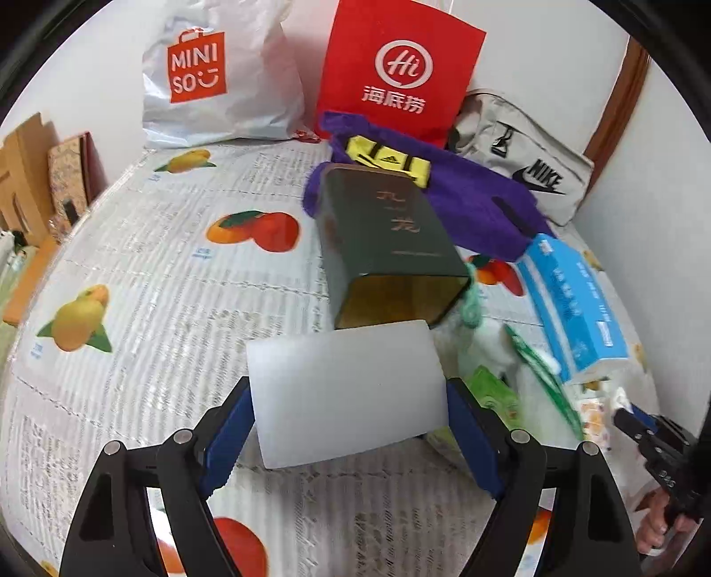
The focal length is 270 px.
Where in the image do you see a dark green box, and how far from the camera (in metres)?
(387, 249), 0.145 metres

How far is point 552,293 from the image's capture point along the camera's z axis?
223 millimetres

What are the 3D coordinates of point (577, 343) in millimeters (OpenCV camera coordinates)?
(205, 32, 183)

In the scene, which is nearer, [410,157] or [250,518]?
[250,518]

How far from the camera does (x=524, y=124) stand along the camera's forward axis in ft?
1.08

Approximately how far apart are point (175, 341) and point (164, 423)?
5.4 cm

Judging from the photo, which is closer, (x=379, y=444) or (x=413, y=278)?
(x=379, y=444)

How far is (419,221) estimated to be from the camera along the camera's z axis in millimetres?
168

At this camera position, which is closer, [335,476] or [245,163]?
[335,476]

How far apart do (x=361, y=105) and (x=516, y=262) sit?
32.0 centimetres

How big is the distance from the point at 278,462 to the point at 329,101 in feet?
1.47

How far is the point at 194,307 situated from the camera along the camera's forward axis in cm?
16.6

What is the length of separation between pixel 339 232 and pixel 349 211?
0.02m

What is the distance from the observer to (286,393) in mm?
97

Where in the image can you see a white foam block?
[346, 391]

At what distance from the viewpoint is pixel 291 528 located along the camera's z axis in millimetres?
104

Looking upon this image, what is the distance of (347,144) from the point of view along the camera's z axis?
0.29 metres

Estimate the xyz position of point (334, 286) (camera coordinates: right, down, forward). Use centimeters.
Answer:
(-1.0, -1.4, 16.9)

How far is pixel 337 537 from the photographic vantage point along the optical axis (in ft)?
0.35
